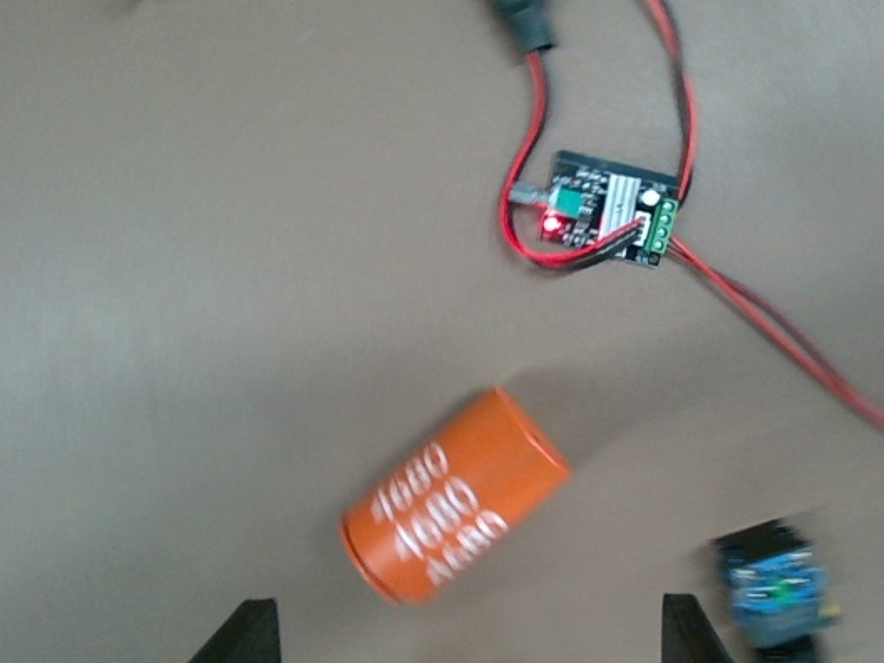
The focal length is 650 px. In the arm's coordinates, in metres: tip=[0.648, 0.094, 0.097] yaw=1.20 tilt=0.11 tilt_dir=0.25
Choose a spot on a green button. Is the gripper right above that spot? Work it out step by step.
Green button: at (777, 581)
Spot straight below the gripper: (474, 505)
Offset right in the image ≈ 0.122 m
Offset up in the image ≈ -0.046 m
Image right, in the arm's axes = (cos(yaw), sin(yaw)) = (cos(1.20), sin(1.20)) = (0.362, 0.932)
Image up, in the arm's axes = (-sin(yaw), cos(yaw)) = (-0.932, 0.362)
Move = offset right · image right + offset up · image up = 0.122 · (0.362, 0.932) + (-0.046) · (-0.932, 0.362) = (0.087, 0.097) m
New position = tip + move = (0.648, 0.094) + (0.087, 0.097) = (0.735, 0.191) m
Length of the move = √(0.087² + 0.097²) = 0.130 m
Lined up (within 0.02 m)? 0.130 ≥ 0.02, so no
